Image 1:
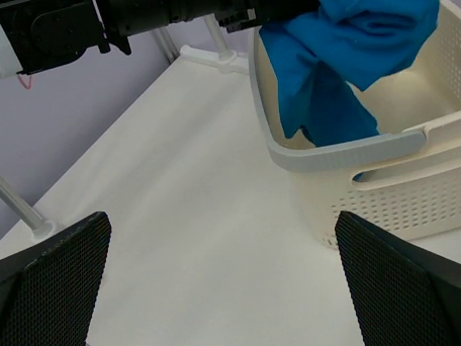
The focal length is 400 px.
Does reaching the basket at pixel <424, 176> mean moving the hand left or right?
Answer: Right, that's it.
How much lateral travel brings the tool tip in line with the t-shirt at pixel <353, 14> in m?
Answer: 0.112 m right or so.
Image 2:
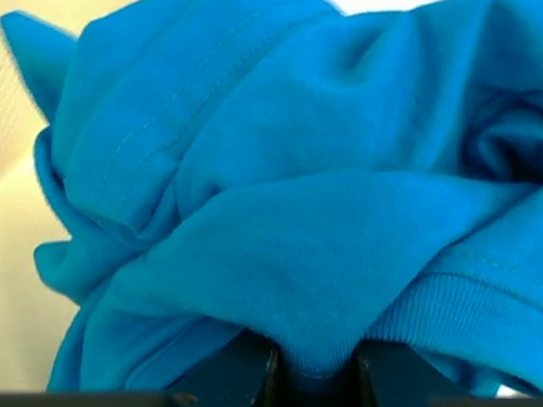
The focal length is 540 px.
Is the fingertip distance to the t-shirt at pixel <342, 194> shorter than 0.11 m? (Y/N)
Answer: Y.
